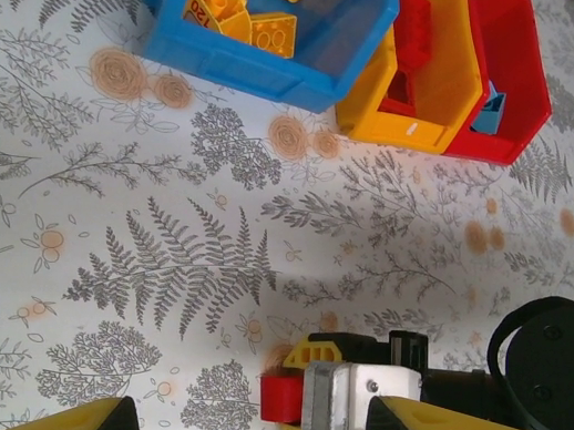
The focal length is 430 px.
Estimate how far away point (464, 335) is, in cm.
44.9
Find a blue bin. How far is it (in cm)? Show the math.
Position in the image: (342, 26)
Opposite edges: (143, 52), (372, 52)
Apparent size = 372 - 143 = 229 px
Actual size ≈ 16.3 cm
Distance = focal length · actual size / apparent size = 430 · 16.3 / 229 = 30.6 cm
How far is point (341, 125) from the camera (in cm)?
40.1
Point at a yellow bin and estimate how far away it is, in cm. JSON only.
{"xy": [448, 83], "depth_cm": 41.5}
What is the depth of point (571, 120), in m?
0.64
